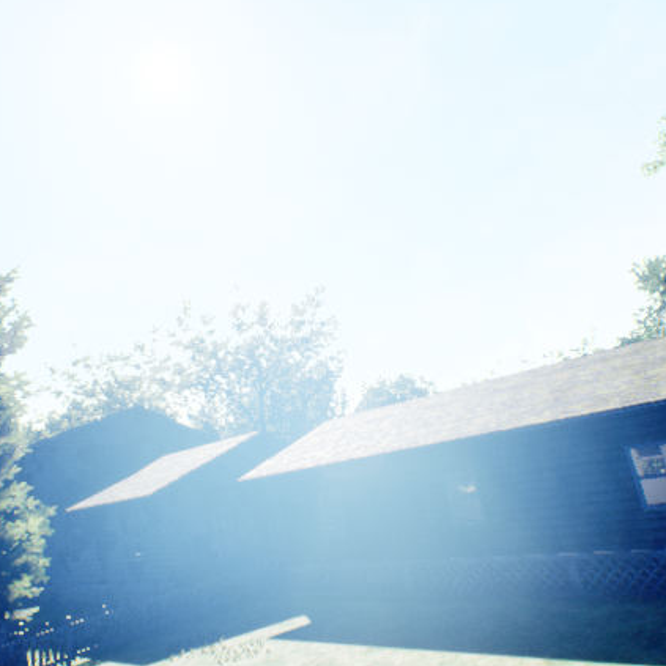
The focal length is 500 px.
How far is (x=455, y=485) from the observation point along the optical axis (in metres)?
25.7

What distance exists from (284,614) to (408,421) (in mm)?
7746

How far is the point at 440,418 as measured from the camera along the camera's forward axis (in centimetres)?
1722

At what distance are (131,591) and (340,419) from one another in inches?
458

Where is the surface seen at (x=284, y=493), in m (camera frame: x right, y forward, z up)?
(-1.95, 19.22, -6.32)

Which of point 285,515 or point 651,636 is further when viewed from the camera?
point 285,515

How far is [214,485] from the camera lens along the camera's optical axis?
2134 cm

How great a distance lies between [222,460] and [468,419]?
1157 centimetres

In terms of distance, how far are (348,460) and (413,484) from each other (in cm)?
220

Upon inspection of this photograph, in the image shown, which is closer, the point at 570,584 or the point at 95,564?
the point at 570,584

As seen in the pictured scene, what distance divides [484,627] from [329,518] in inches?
410

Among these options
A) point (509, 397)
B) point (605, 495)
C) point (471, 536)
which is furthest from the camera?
point (509, 397)

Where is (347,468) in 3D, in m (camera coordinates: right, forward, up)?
(0.45, 17.73, -4.88)

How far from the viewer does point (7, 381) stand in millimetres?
17659

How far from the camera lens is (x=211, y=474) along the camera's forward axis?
70.2 ft

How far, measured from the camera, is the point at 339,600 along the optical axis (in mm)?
16567

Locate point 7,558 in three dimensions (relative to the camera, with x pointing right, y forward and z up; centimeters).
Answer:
(-1027, 1492, -713)

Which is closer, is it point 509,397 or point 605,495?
point 605,495

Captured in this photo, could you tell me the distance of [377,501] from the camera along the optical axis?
1689cm

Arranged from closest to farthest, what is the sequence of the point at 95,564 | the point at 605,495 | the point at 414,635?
the point at 414,635, the point at 605,495, the point at 95,564

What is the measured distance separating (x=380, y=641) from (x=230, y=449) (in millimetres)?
11746

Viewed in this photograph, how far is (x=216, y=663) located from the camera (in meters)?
12.0

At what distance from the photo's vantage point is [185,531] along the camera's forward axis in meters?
19.4
